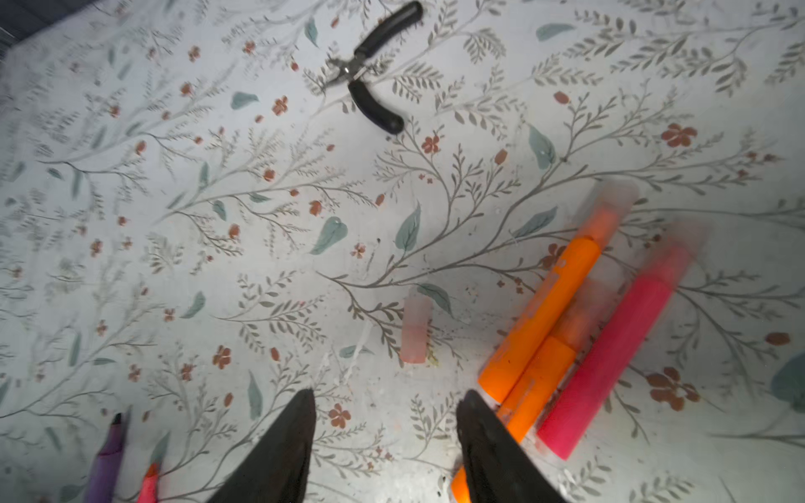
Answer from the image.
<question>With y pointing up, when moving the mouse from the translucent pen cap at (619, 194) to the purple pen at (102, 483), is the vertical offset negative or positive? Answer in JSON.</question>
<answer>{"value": "negative"}</answer>
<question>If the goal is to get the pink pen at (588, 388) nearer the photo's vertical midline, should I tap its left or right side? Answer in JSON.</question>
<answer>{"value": "right"}</answer>
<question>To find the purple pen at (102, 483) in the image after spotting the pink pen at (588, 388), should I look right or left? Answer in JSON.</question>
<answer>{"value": "left"}</answer>
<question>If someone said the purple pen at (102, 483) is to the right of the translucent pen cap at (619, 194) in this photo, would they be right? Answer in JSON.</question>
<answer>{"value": "no"}</answer>
